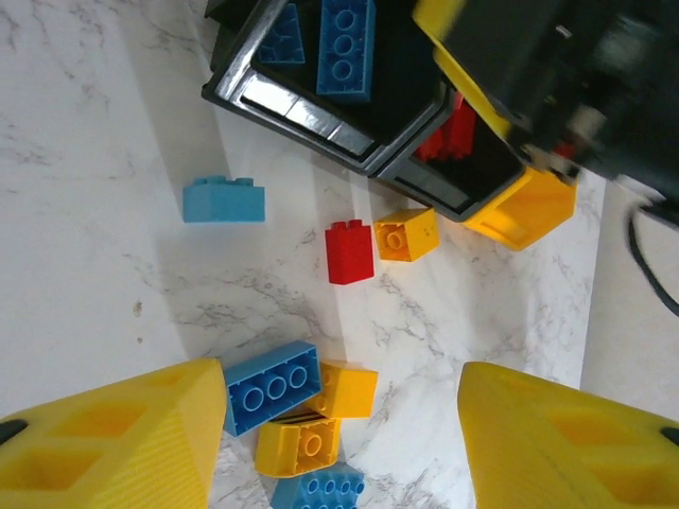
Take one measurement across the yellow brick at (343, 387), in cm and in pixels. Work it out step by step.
Physical size ≈ 3.4 cm
Endpoints: (336, 416), (349, 364)
Size in pixels = sqrt((349 - 336)^2 + (416 - 364)^2) = 54 px
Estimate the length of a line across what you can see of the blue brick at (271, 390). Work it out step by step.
Physical size ≈ 3.6 cm
Endpoints: (257, 357), (281, 414)
Size in pixels = sqrt((281 - 257)^2 + (414 - 357)^2) = 62 px
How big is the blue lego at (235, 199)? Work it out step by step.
Physical size ≈ 4.3 cm
Endpoints: (183, 199), (264, 199)
Size in pixels = 264 - 183 = 81 px
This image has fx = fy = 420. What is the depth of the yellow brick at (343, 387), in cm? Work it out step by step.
Distance from the camera = focal length * physical size / size in pixels = 420 * 3.4 / 54 = 26.4 cm
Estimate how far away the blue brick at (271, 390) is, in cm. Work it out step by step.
Distance from the camera = focal length * physical size / size in pixels = 420 * 3.6 / 62 = 24.4 cm
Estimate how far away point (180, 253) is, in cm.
22.2
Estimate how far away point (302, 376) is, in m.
0.26
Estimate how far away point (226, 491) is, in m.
0.25
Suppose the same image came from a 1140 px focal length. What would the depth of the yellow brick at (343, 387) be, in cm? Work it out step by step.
Distance from the camera = focal length * physical size / size in pixels = 1140 * 3.4 / 54 = 71.8 cm
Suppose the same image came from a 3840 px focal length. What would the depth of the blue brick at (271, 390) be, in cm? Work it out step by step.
Distance from the camera = focal length * physical size / size in pixels = 3840 * 3.6 / 62 = 223.0 cm
